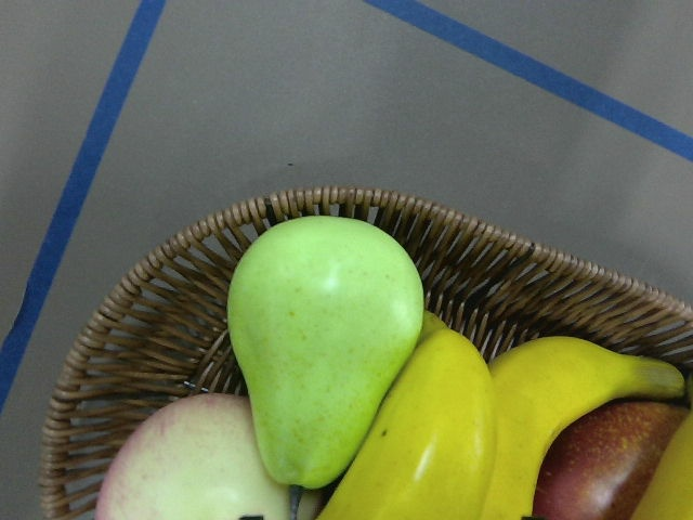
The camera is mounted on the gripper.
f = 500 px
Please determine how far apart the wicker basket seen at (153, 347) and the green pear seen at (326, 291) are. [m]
0.095
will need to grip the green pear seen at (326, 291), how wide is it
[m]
0.059
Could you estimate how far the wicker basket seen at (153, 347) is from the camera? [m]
0.207
